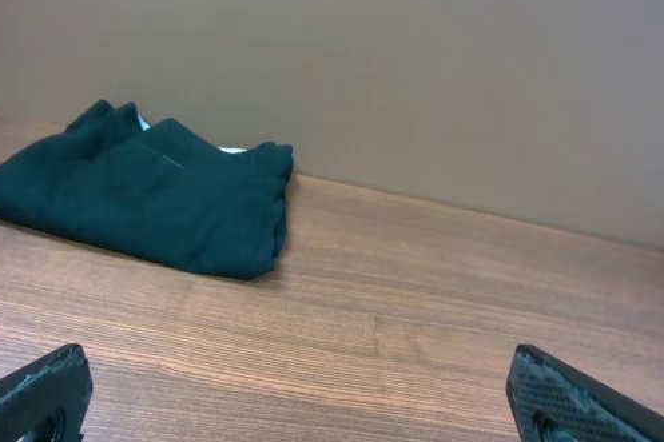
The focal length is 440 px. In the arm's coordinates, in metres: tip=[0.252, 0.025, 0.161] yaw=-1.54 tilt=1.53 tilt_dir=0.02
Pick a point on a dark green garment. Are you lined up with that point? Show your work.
Dark green garment: pixel (139, 192)
Going straight down, the gripper lands: below the picture
Gap right in the picture: about -0.134 m
Gap up in the picture: about 0.320 m
Picture right, in the arm's axes = (cos(yaw), sin(yaw)) = (cos(-1.54), sin(-1.54)) = (0.031, -1.000)
Picture up, in the arm's axes = (-sin(yaw), cos(yaw)) = (1.000, 0.031)
Move = gap right * picture right + gap up * picture up = -0.134 * (0.031, -1.000) + 0.320 * (1.000, 0.031) = (0.316, 0.144) m
Target = tip + move = (0.252, 0.025) + (0.316, 0.144) = (0.568, 0.169) m
Distance to move = sqrt(0.316^2 + 0.144^2) = 0.347 m
Lined up (within 0.02 m)? 0.347 >= 0.02, so no
